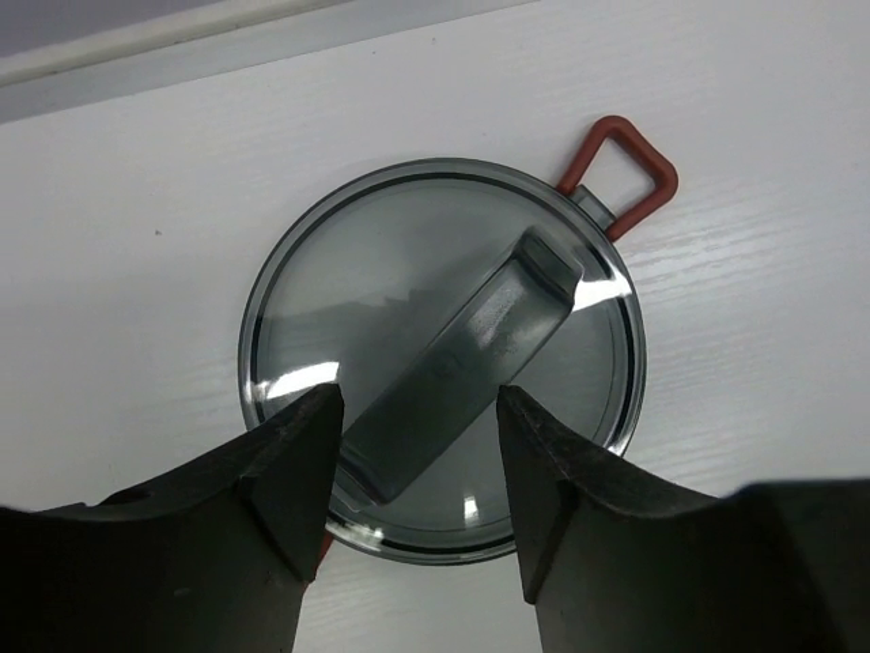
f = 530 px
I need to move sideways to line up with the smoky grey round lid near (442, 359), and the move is 0.7 cm right.
